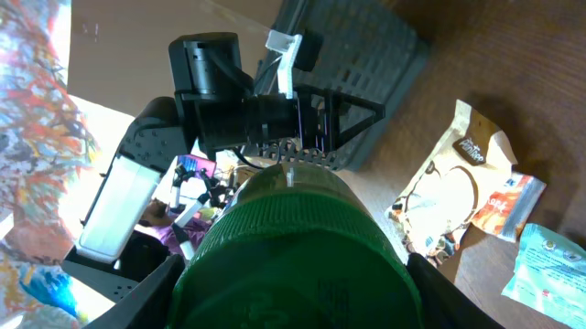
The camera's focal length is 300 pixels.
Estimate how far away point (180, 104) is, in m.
0.318
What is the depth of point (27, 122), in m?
2.896
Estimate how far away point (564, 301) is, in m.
0.250
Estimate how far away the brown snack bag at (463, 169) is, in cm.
42.0
